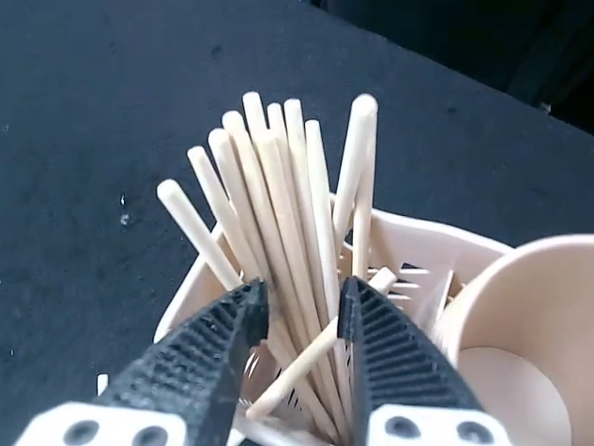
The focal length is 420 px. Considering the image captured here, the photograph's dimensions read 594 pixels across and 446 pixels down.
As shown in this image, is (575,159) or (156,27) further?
(156,27)

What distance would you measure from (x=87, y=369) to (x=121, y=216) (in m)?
0.10

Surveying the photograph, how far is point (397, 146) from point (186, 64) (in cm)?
18.8

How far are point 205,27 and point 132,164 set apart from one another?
0.14 meters

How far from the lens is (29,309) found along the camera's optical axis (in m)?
0.29

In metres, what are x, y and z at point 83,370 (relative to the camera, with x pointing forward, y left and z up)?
(0.270, 0.135, -0.093)

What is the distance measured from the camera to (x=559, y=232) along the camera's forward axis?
0.28 meters

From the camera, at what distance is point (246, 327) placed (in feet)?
0.37

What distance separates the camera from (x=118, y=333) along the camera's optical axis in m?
0.28

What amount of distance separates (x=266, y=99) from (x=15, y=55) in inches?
9.26

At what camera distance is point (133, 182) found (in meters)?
0.32

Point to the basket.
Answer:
(410, 246)

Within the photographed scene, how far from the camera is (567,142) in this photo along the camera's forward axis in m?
0.30

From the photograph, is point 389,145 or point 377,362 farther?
point 389,145

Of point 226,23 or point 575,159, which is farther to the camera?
point 226,23

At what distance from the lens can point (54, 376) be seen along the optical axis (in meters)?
0.27

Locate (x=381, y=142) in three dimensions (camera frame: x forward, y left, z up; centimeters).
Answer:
(31.4, -6.2, 5.9)

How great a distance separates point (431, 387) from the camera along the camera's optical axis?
86 millimetres
